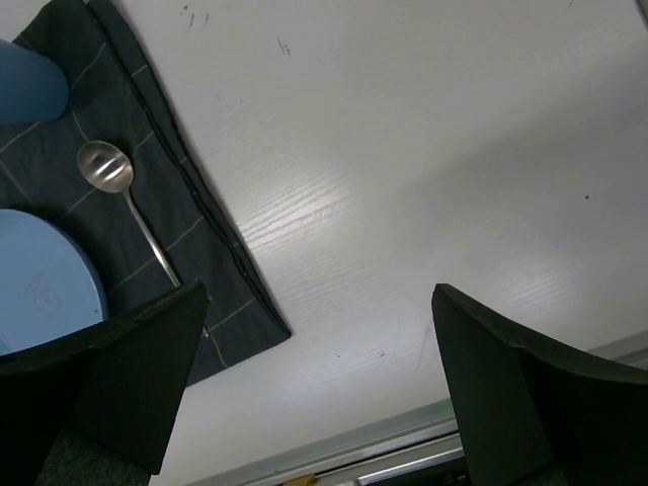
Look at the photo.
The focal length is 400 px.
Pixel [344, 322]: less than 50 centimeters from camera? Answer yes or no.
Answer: yes
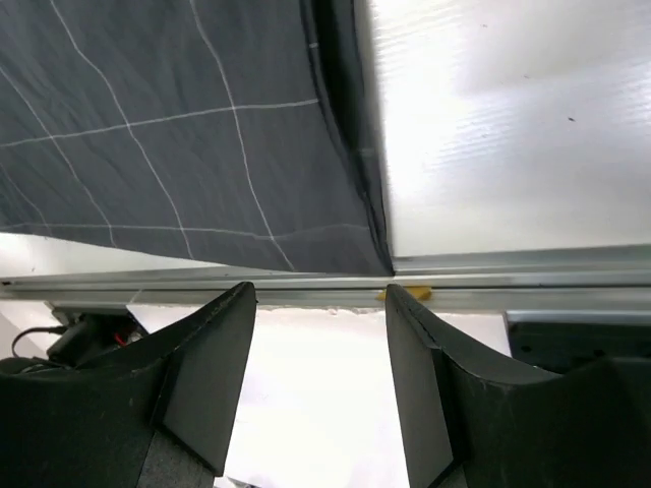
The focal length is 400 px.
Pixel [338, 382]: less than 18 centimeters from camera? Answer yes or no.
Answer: no
